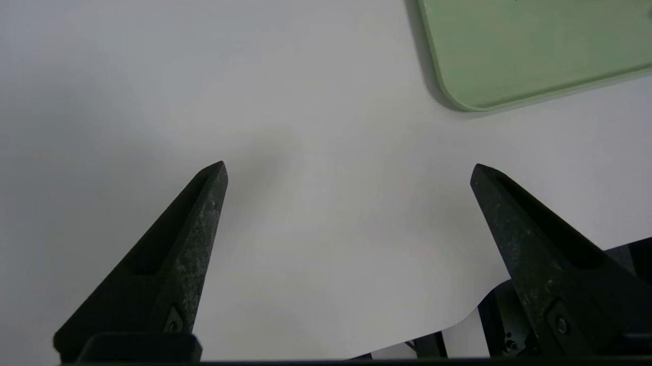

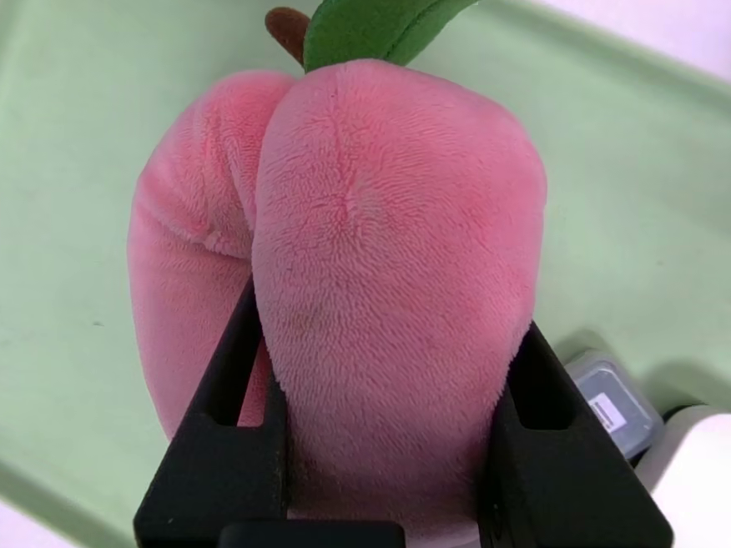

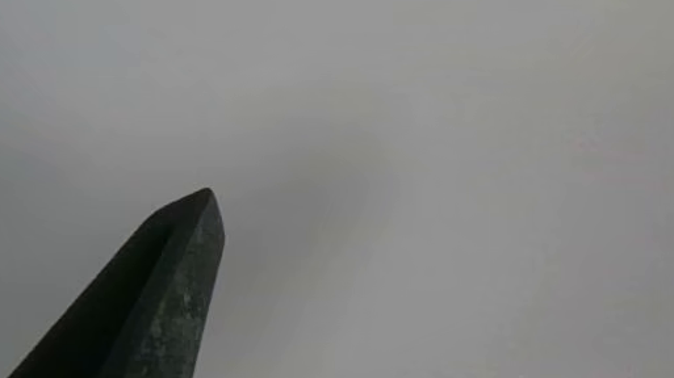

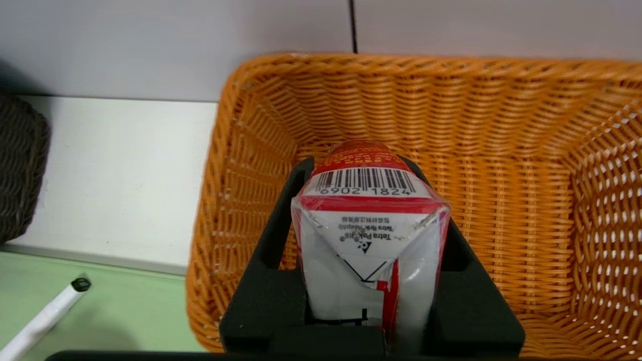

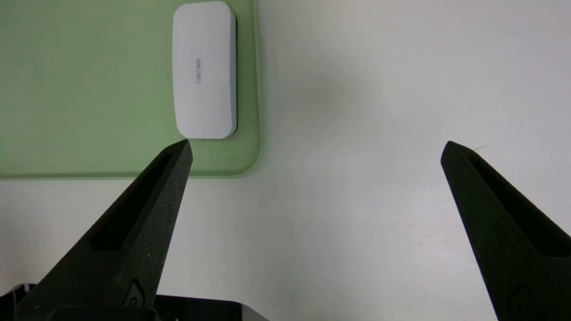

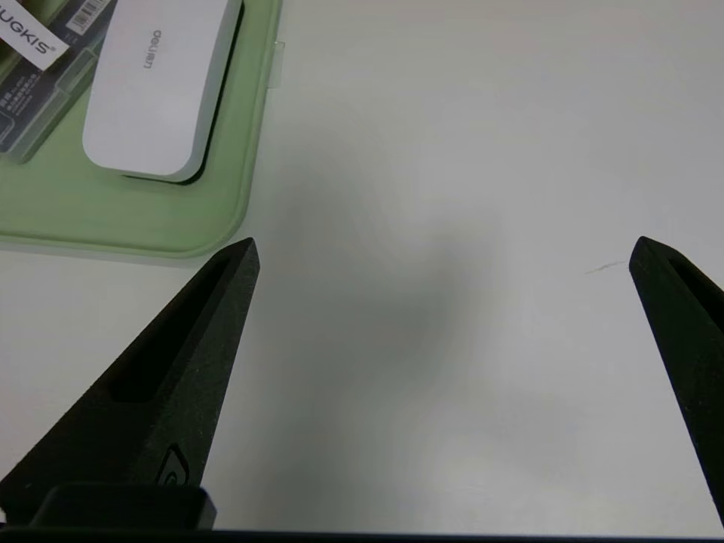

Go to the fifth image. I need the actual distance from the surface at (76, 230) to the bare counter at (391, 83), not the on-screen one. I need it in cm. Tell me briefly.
About 40.8 cm apart.
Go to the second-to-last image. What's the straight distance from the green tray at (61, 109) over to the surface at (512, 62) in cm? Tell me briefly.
Looks like 48.2 cm.
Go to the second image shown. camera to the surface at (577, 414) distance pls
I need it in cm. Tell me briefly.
About 8.1 cm from the camera.
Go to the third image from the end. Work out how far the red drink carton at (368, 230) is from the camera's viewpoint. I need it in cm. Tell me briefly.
I'd say 6.1 cm.
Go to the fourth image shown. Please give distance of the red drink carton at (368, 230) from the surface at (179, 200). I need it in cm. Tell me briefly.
approx 29.3 cm
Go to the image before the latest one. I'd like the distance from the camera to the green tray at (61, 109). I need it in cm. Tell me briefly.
The depth is 39.6 cm.
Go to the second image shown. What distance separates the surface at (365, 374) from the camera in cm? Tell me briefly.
Depth: 8.0 cm.
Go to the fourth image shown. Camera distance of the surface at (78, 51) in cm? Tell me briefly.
Roughly 25.8 cm.
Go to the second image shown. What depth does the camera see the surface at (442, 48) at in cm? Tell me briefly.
Close to 20.4 cm.
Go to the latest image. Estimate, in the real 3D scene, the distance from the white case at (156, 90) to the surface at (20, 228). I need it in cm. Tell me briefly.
The distance is about 11.4 cm.
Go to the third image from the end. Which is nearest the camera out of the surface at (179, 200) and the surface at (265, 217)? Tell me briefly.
Going with the surface at (265, 217).
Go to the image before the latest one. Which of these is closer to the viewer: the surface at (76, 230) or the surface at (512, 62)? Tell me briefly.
The surface at (512, 62) is closer to the camera.
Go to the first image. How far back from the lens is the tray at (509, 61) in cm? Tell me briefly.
Its depth is about 27.2 cm.
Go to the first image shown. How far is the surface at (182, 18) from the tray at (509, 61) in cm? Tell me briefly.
26.8 cm or so.
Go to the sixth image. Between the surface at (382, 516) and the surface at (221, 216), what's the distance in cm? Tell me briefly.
About 18.1 cm apart.
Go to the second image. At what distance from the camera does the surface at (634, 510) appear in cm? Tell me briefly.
I'd estimate 6.7 cm.
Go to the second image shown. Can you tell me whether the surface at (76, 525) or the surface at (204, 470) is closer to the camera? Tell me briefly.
The surface at (204, 470) is in front.
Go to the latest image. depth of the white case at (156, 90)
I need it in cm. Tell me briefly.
Roughly 26.2 cm.
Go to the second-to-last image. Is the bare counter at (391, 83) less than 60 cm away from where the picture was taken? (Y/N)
Y
